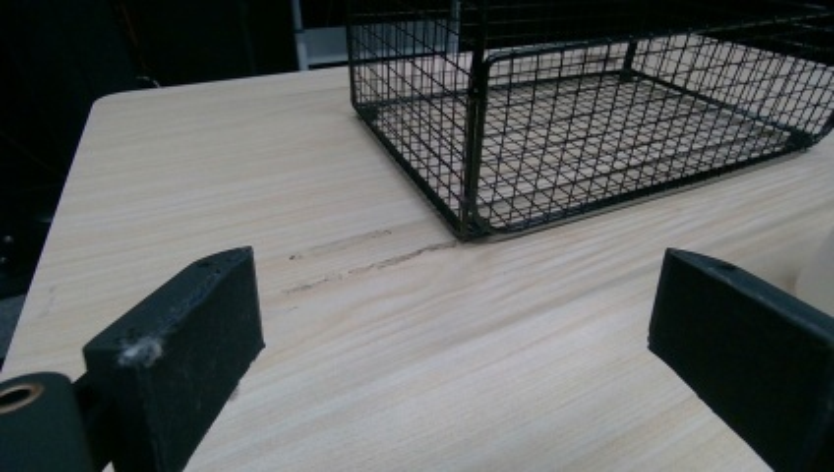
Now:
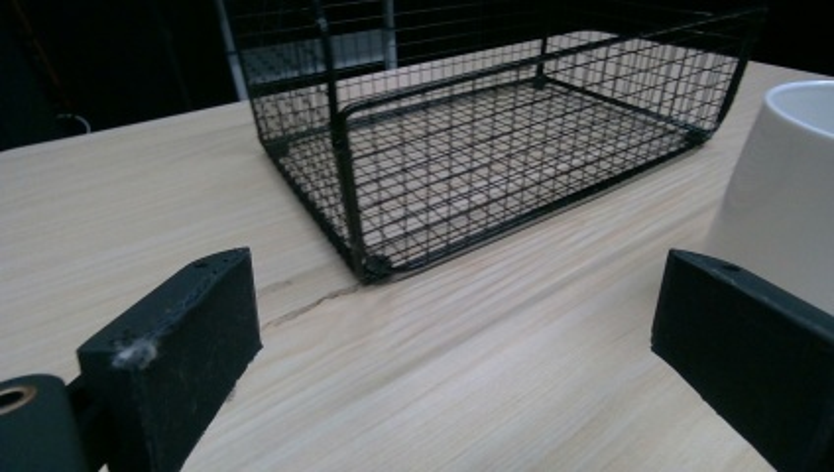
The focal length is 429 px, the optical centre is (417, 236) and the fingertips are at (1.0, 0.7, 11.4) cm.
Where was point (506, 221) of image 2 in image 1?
[603, 198]
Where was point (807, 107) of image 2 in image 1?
out of view
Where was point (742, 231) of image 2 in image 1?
out of view
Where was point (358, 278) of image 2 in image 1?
[457, 235]
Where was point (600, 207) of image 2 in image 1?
[698, 197]
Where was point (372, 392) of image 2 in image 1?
[478, 337]
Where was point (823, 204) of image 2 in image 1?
out of view
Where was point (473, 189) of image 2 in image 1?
[570, 162]
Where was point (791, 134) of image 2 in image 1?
out of view
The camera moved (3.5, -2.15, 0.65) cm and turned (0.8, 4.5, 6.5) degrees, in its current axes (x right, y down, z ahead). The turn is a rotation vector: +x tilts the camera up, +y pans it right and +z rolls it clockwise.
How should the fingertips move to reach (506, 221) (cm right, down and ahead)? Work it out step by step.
In image 1: (603, 198)
Lens distortion: small
Without the rotation = (603, 198) rotated by (-0.8, -4.5, -6.5) degrees = (559, 187)
Shift in x = 559 - 506 = 53 px
Pixels from centre = 559 - 417 = 142 px
Depth = (focal length × move right - pixels from centre × move ahead) / shift = (429 × 3.5 - 142 × 0.65) / 53 = (1501.5 - 92.3) / 53 = 1409.2 / 53 = 26.6 cm
Right of the camera = (x - centre x) × depth / focal length = (506 - 417) × 26.6 / 429 = 5.5 cm
Down from the camera = (y - centre y) × depth / focal length = (221 - 236) × 26.6 / 429 = -0.9 cm
Offset = (right, down, depth) - fingertips = (5.5, -0.9, 26.6) - (1.0, 0.7, 11.4) = (4.5, -1.6, 15.2) cm
Would the fingertips close on that exact spot? no
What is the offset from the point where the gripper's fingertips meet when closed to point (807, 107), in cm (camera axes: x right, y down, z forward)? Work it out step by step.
In image 1: out of view, so can't triangulate
Depth by eye ≈ 16.9 cm
Right of the camera ≈ 15.5 cm
Down from the camera ≈ -5.2 cm
Offset = (right, down, depth) - fingertips = (15.5, -5.2, 16.9) - (1.0, 0.7, 11.4) = (14.5, -5.9, 5.5) cm
Would the fingertips close on that exact spot? no
